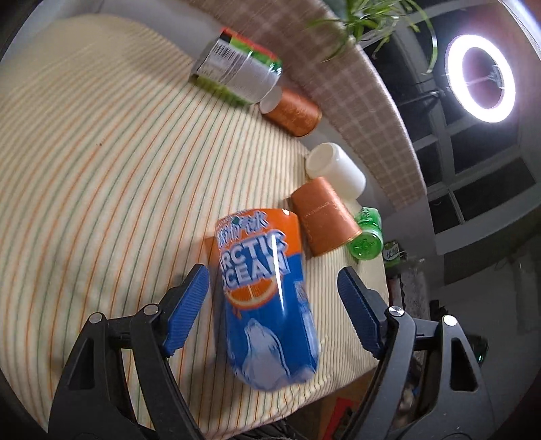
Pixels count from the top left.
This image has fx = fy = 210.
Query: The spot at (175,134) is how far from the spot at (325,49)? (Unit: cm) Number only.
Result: 25.6
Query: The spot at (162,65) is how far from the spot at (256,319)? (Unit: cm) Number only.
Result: 27.8
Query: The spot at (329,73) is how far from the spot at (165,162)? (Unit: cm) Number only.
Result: 28.7
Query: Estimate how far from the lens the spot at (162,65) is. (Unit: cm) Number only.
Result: 17.7
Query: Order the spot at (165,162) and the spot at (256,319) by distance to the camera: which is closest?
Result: spot at (256,319)
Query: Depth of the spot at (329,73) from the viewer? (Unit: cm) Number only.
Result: 27.2
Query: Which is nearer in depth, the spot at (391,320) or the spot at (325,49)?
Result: spot at (391,320)
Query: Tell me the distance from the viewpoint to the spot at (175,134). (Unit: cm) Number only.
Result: 17.1
